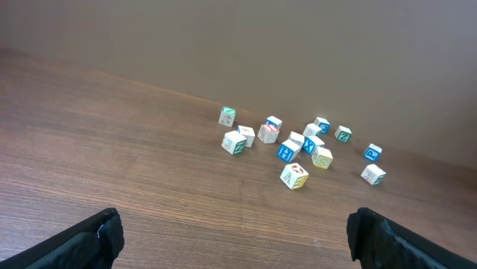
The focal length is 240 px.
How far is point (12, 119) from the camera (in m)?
0.350
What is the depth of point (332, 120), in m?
0.665
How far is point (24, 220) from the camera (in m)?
0.236
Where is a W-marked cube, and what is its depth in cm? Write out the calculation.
Position in the image: (294, 176)
Edges: (285, 167), (302, 185)
Size in the image = sqrt((302 - 285)**2 + (185 - 167)**2) = 25 px
True size ~ 4.3 cm
Depth = focal length * true size / size in the image = 240 * 4.3 / 25 = 41.3 cm
